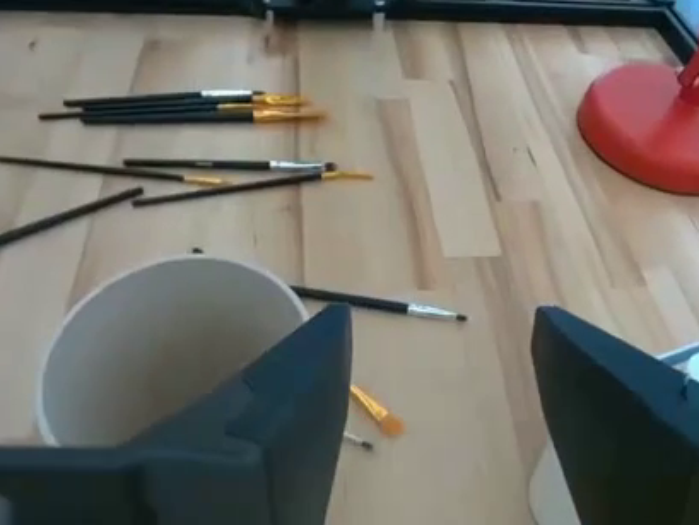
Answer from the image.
Question: checking depth order, the spot at column 388, row 130 or the cup located at column 164, row 375 nearer the camera?
Answer: the cup located at column 164, row 375

Question: I want to know how far the white bottle tray located at column 556, row 512 is from the camera.
Answer: 249mm

Question: What's the distance from my viewpoint to the spot at column 69, row 103?
Answer: 450mm

